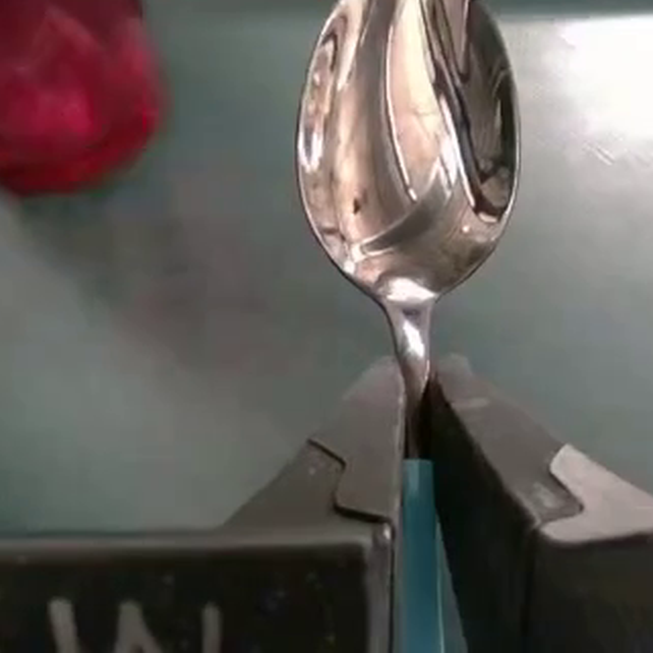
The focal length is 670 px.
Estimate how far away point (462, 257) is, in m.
0.109
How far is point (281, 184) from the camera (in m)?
0.187
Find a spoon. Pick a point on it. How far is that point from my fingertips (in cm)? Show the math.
Where the fingertips would meet: at (431, 393), depth ≈ 10.9 cm
Spoon: at (407, 123), depth ≈ 10.8 cm
Forward = object depth − fingertip depth = 10.8 − 10.9 = -0.1 cm
Right of the fingertips ≈ -0.4 cm
Down from the fingertips ≈ -4.4 cm
Distance = √(forward² + right² + down²) = √((-0.1)² + (-0.4)² + (-4.4)²) = 4.4 cm
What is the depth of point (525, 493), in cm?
6.4
